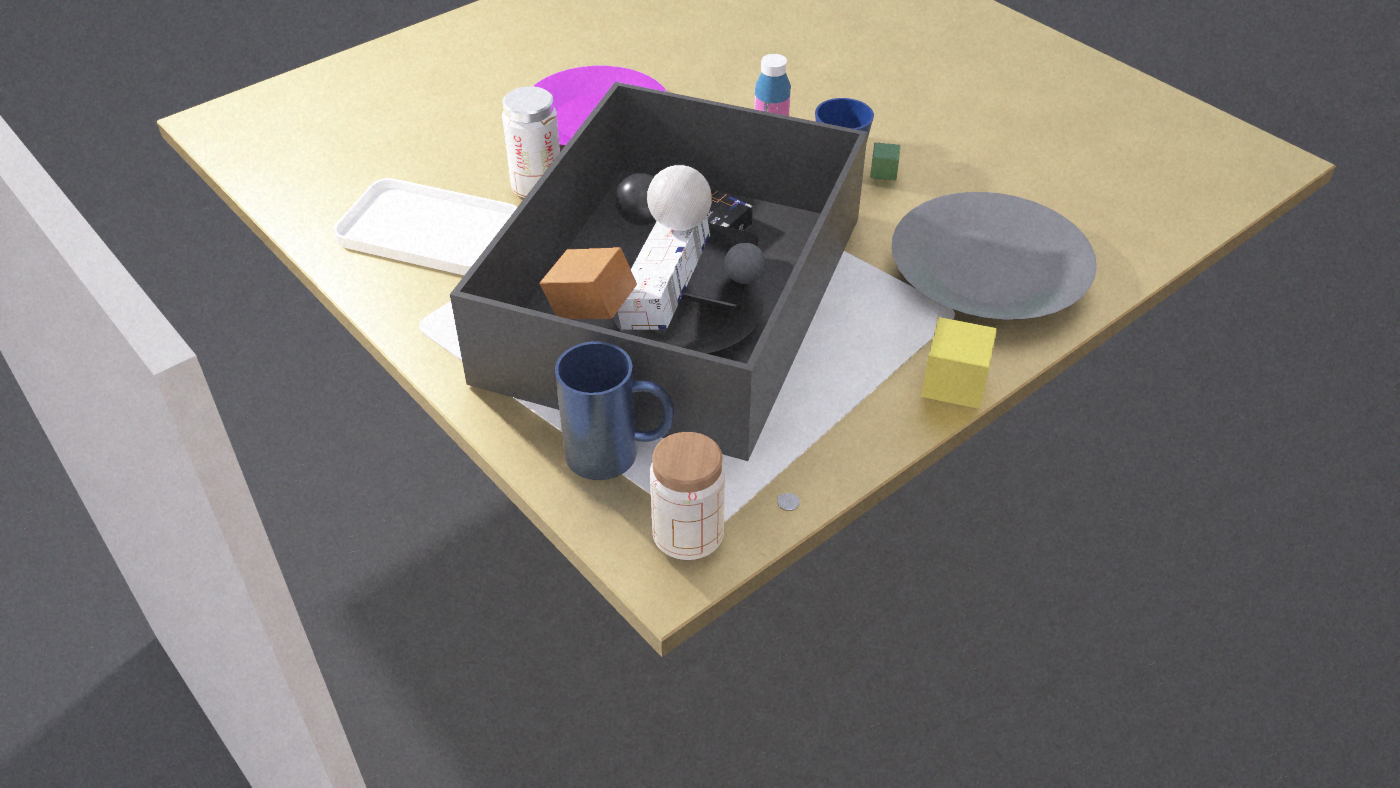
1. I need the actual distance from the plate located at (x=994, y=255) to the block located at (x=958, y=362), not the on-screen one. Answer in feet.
0.8 ft
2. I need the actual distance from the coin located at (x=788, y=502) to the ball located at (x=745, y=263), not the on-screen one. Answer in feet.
0.9 ft
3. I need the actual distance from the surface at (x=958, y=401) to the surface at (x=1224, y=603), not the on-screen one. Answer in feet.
3.9 ft
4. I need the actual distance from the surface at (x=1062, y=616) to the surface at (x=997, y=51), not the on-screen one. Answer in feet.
3.2 ft
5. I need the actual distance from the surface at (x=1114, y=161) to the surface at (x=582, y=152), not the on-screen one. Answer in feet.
2.2 ft
